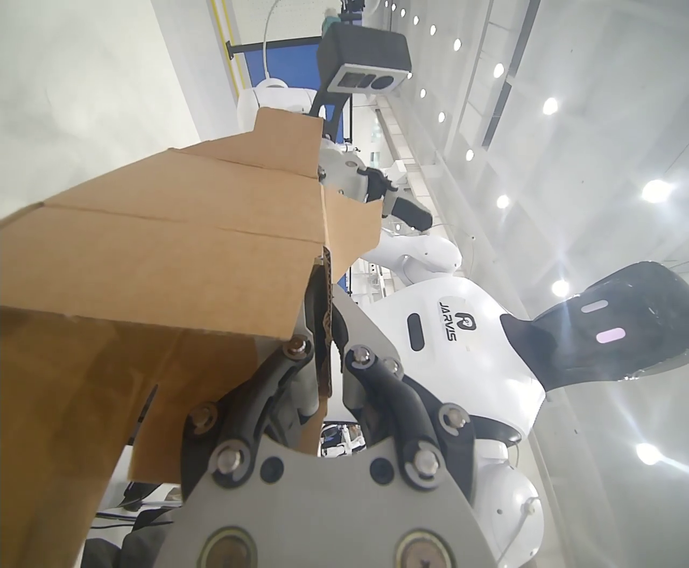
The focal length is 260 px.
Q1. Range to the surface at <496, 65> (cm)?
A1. 395

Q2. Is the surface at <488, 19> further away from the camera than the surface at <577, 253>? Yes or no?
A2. yes

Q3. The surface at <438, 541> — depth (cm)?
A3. 4

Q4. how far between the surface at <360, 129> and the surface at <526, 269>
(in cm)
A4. 453

